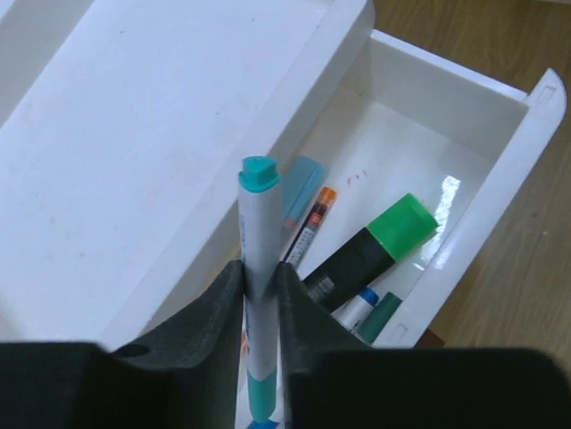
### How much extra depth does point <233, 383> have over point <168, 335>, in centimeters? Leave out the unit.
3.2

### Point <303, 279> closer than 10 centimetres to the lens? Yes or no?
no

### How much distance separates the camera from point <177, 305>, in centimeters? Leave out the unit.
19.9

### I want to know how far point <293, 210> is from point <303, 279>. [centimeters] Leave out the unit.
4.2

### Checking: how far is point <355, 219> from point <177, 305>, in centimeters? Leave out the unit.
11.9

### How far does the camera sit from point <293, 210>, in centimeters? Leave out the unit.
26.0

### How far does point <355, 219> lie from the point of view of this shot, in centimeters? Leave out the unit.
26.0

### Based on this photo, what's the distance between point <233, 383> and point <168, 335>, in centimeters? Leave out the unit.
4.0

